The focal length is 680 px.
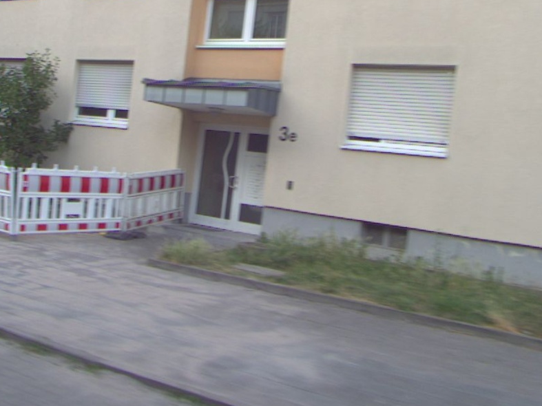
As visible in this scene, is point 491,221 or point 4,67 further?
point 4,67

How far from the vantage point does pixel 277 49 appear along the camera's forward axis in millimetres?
12617

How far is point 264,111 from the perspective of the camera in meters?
11.9

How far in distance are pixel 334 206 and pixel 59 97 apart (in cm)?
696

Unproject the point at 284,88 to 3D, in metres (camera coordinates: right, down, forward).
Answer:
(0.22, -1.98, 12.21)

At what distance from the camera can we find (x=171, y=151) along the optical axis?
43.9 ft

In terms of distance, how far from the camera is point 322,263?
9852 mm

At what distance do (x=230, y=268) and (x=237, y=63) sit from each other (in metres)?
5.06

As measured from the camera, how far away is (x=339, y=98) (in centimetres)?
1170

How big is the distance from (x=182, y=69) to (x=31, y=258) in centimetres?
577

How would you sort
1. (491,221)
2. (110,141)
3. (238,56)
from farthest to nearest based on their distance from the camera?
1. (110,141)
2. (238,56)
3. (491,221)

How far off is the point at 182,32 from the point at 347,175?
14.5ft

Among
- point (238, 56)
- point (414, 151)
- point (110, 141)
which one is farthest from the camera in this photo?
point (110, 141)

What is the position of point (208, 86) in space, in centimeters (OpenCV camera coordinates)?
(-109, -193, 1156)

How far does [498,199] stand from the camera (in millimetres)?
10543

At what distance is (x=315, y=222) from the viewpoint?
39.1 ft

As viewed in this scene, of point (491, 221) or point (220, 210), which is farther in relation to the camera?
point (220, 210)

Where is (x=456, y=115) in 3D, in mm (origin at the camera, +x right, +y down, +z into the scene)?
(2802, -1305, 10810)

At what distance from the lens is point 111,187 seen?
11307 mm

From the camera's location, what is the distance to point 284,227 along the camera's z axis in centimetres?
1209

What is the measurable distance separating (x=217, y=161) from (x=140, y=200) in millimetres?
3123

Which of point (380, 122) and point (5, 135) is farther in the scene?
point (5, 135)

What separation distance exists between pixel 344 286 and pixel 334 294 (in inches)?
8.9
